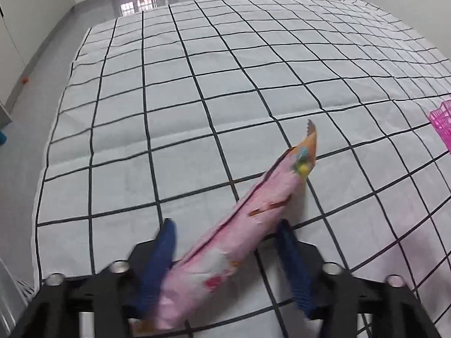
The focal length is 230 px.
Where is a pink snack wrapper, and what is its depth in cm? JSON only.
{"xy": [216, 255], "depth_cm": 8.1}
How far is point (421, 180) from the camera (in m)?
0.141
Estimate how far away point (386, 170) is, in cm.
14.6
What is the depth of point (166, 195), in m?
0.137
